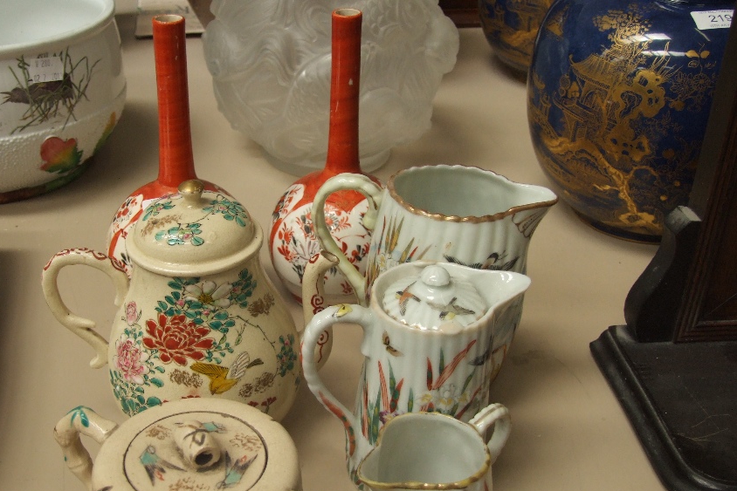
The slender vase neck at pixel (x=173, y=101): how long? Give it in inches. 4.6 inches
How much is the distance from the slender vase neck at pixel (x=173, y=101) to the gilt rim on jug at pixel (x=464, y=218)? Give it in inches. 9.6 inches
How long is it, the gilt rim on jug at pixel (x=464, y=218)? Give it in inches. 3.9 inches
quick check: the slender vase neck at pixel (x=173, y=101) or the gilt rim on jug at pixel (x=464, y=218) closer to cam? the gilt rim on jug
